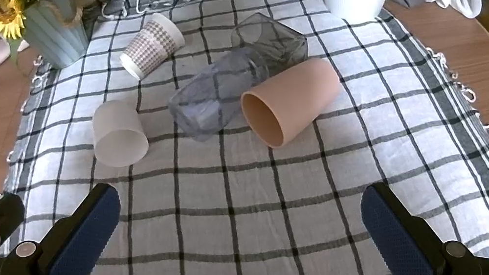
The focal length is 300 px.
Printed on a clear overhead transparency and flipped over, which side of the patterned paper cup at (153, 45) would the peach cup at (290, 101) show up on, right or left?
left

If the peach cup at (290, 101) started tipping sideways toward the patterned paper cup at (153, 45), which side of the peach cup at (290, 101), left or right as the camera sees it, would need a brace?
left

Is the white cup at (119, 133) less or more of a hazard to an arm working on the left side of the view than to one on the right?
more

